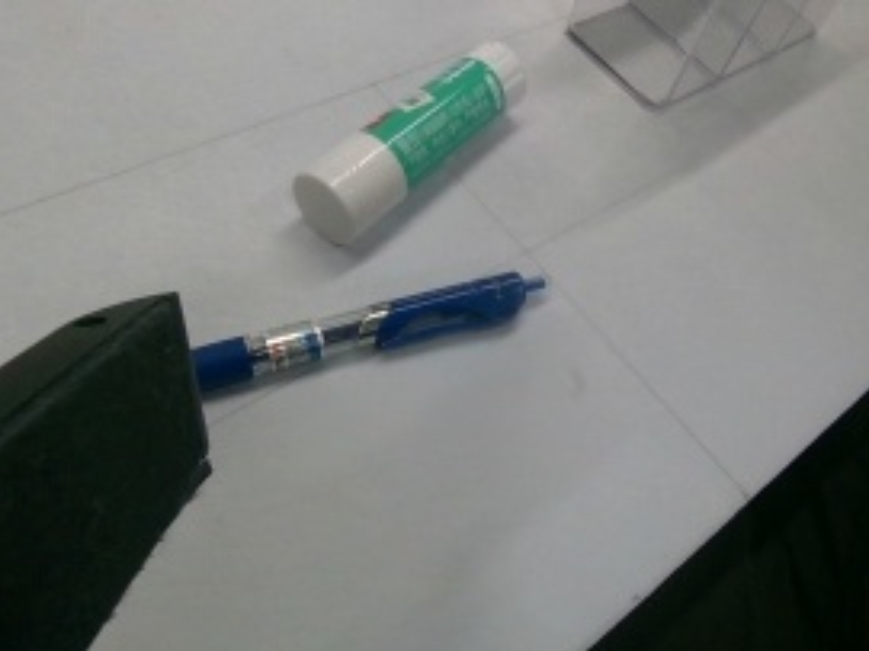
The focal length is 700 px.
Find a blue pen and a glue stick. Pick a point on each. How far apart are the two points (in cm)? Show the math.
Blue pen: pixel (479, 303), depth ~ 21.5 cm
Glue stick: pixel (354, 184), depth ~ 20.9 cm
Gap in the image plane ~ 5.1 cm
Depth gap = 21.5 - 20.9 = 0.6 cm
Distance = sqrt(gap in the image plane**2 + depth gap**2) = sqrt(5.1**2 + 0.6**2) = 5.1 cm
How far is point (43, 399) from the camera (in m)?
0.063
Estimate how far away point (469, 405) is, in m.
0.206
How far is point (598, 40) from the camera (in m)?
0.303
